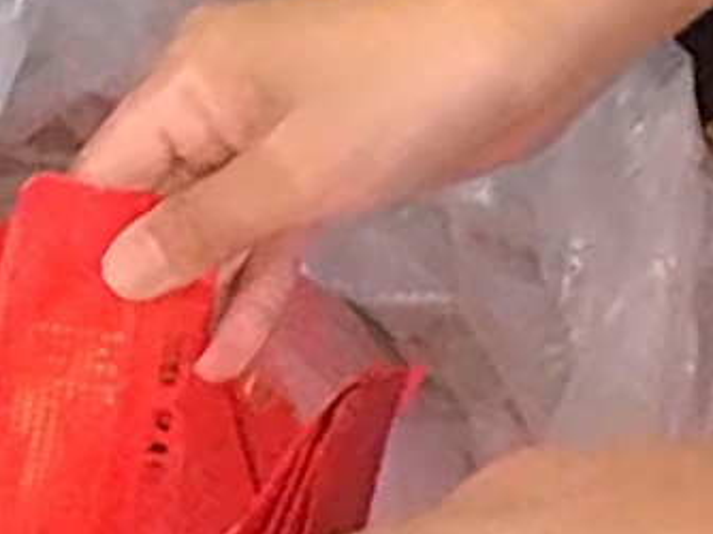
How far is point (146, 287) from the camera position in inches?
13.35

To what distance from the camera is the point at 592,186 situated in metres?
0.414

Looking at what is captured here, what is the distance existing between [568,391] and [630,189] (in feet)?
0.208

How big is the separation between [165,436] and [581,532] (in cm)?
16.7

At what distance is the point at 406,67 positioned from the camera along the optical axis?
0.314 metres

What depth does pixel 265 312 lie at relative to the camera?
0.354m

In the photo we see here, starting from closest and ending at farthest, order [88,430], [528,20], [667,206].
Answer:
[528,20] → [88,430] → [667,206]

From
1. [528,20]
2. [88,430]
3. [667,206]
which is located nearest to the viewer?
[528,20]

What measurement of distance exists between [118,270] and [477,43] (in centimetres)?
10.1

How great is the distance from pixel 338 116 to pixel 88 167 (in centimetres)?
6.3

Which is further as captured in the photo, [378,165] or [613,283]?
[613,283]

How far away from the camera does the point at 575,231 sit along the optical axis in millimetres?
422

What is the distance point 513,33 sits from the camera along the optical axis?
1.020 feet

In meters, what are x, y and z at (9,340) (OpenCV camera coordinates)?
(-0.082, 0.017, 0.332)

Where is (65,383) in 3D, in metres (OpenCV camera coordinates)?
(-0.071, 0.028, 0.339)

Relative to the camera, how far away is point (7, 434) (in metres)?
0.334

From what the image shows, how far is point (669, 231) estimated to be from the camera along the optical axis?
0.403 meters

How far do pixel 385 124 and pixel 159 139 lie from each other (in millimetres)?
56

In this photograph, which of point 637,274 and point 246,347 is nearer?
point 246,347

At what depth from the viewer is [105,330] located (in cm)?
34.2

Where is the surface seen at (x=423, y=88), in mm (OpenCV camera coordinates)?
(15, -39, 312)

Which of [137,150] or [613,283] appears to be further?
[613,283]

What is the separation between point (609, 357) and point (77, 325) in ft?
0.530
